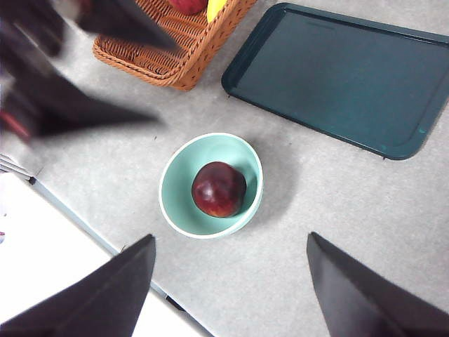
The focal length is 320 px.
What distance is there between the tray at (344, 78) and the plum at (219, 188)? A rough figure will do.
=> ~21 centimetres
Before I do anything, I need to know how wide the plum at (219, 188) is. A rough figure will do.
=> ~6 centimetres
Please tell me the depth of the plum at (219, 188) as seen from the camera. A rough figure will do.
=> ~33 centimetres
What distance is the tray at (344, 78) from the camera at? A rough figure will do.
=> ~39 centimetres
